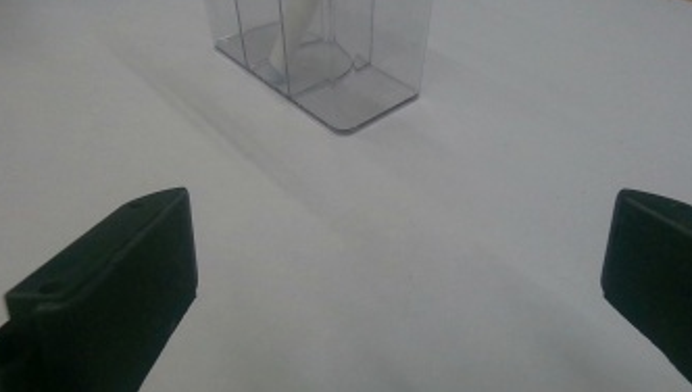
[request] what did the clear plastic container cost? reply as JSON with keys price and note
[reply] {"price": null, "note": "can't tell the price from a photo"}
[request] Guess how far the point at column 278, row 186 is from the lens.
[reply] Approximately 0.19 m
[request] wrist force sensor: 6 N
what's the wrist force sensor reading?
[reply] The wrist force sensor reads 6 N.
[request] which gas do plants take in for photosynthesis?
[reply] Carbon dioxide
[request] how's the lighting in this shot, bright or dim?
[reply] It's fairly dim, with a grey cast over the whole scene.
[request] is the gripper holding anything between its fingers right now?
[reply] No, the space between the fingers is empty.
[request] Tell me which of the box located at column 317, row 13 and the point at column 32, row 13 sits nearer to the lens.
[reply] The box located at column 317, row 13
